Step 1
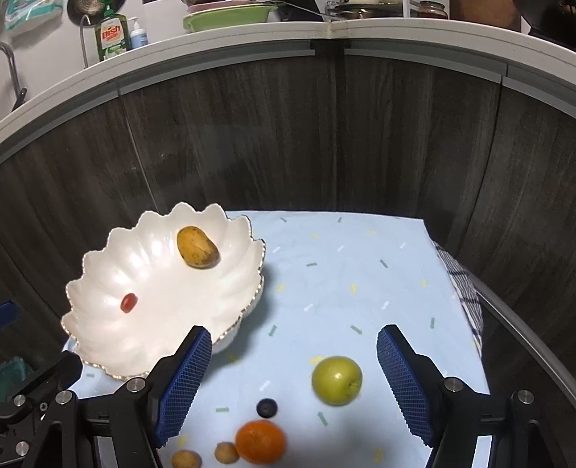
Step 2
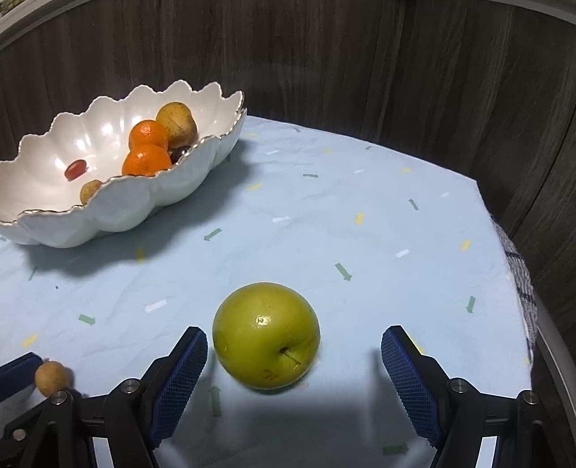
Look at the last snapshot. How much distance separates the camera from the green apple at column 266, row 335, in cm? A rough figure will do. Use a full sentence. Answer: Along the camera's viewing axis, the green apple at column 266, row 335 is 10 cm out.
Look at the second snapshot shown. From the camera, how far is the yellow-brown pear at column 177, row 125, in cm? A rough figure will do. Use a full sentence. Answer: The range from the camera to the yellow-brown pear at column 177, row 125 is 26 cm.
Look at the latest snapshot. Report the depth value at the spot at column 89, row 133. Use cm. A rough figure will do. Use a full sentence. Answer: The camera's distance to the spot at column 89, row 133 comes out to 28 cm.
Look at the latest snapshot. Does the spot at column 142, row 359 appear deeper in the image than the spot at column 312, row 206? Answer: No
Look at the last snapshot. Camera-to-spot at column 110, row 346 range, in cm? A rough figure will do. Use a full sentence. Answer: The distance from the camera to the spot at column 110, row 346 is 13 cm.
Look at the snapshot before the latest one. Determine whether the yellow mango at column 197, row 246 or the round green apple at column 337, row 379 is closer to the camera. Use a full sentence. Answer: Looking at the yellow mango at column 197, row 246 and the round green apple at column 337, row 379, what sits nearer the lens is the round green apple.
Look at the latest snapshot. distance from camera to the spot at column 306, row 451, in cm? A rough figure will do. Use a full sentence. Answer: Along the camera's viewing axis, the spot at column 306, row 451 is 9 cm out.
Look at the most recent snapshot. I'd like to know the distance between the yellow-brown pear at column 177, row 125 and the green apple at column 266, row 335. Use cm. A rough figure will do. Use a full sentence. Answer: The actual distance between the yellow-brown pear at column 177, row 125 and the green apple at column 266, row 335 is close to 25 cm.
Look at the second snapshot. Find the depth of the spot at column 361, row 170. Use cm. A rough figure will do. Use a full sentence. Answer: Seen from the camera, the spot at column 361, row 170 lies at a depth of 28 cm.
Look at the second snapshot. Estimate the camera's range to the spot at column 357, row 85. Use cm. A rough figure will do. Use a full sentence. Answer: Along the camera's viewing axis, the spot at column 357, row 85 is 48 cm out.
